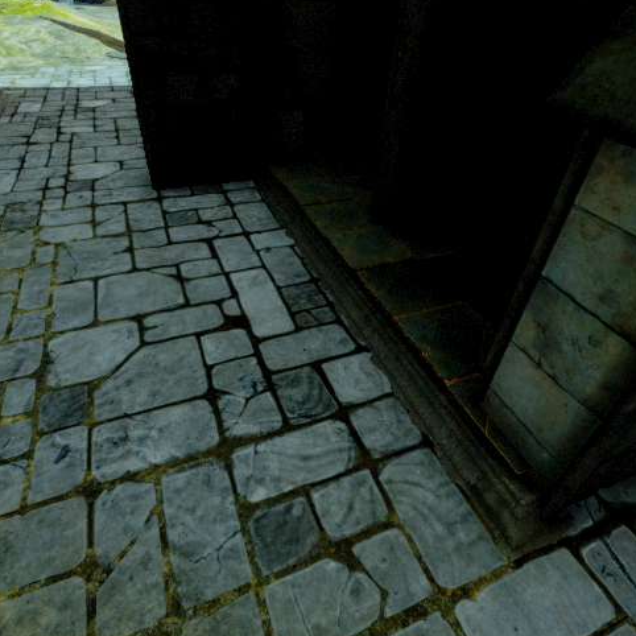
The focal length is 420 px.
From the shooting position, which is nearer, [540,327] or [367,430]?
[540,327]

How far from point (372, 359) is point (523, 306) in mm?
1582

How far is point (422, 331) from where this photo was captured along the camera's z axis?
3.81 m

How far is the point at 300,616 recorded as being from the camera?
8.02 ft

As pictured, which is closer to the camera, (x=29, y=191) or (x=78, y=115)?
(x=29, y=191)

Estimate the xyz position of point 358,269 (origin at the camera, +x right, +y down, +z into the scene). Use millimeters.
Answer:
(428, -524, 4466)

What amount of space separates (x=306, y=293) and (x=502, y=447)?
2.43 m

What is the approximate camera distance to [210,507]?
2842 millimetres

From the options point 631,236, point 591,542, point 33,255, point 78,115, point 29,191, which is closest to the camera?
point 631,236

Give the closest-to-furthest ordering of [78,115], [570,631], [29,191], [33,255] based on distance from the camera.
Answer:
1. [570,631]
2. [33,255]
3. [29,191]
4. [78,115]

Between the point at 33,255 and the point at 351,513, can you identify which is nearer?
the point at 351,513

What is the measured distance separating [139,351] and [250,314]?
42.9 inches

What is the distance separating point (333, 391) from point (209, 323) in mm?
1418

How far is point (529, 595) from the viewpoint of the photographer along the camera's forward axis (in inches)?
102

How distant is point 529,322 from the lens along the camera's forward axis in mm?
2612

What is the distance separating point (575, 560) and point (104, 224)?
19.2 feet

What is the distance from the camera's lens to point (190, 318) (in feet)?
13.8

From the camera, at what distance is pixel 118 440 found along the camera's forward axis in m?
3.17

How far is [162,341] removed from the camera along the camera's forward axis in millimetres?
3945

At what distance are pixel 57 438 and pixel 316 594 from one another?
211 cm

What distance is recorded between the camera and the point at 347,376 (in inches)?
148

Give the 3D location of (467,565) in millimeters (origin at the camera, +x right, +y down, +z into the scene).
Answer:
(908, 1490, 2685)

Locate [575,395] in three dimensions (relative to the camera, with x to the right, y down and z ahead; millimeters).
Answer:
(1455, 427, 2433)
